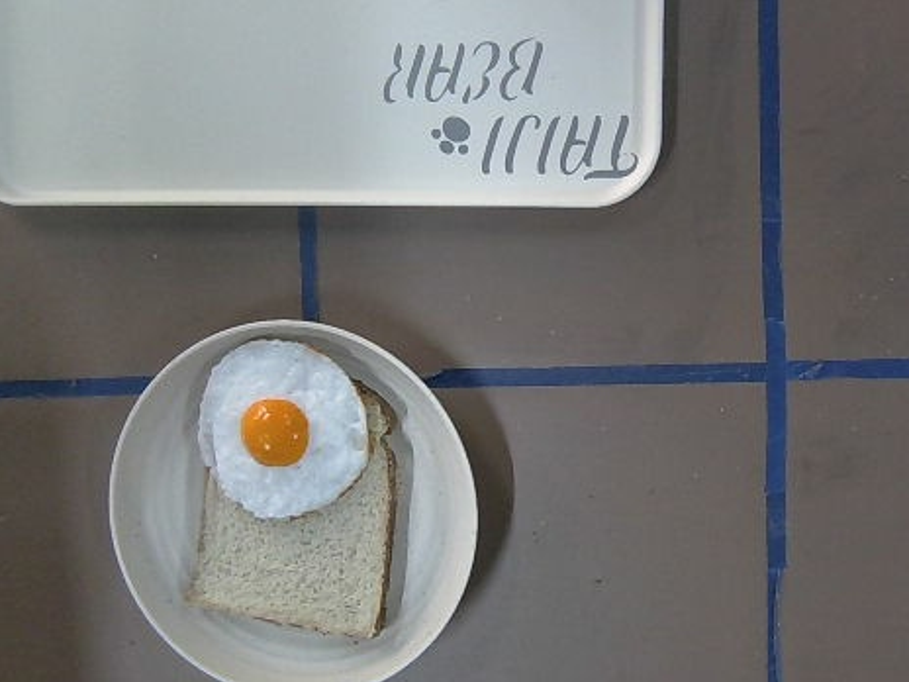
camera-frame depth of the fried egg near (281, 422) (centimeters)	45.8
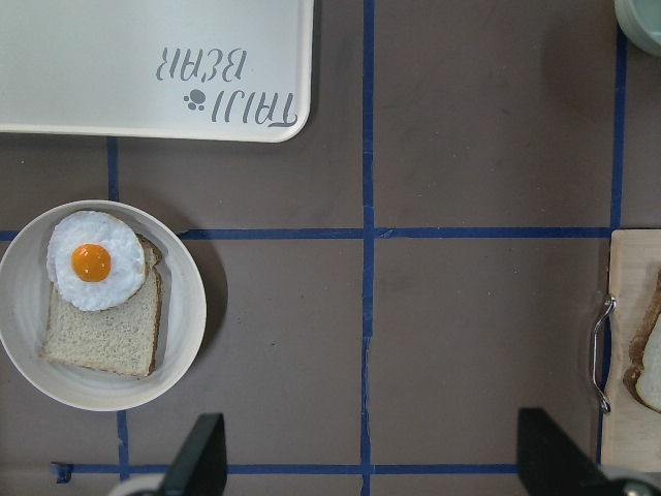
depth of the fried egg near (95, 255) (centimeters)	43.2
